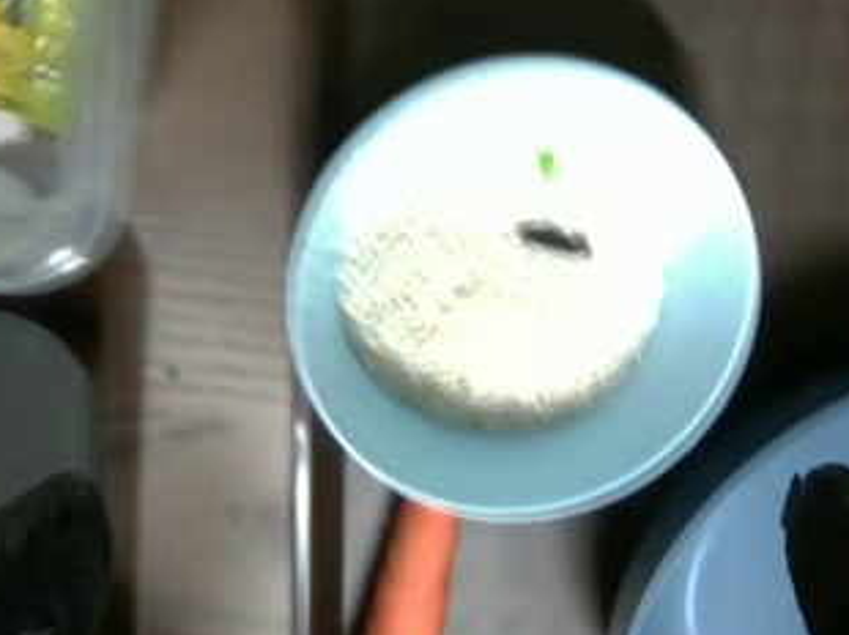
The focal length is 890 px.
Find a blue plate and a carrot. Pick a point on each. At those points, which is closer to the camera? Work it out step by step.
Blue plate: at (508, 108), depth: about 23.1 cm
Carrot: at (409, 611), depth: about 27.1 cm
Depths: 23.1 < 27.1
Closer: blue plate
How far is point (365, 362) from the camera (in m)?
0.256
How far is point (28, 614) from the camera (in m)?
0.077
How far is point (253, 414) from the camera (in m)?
0.272
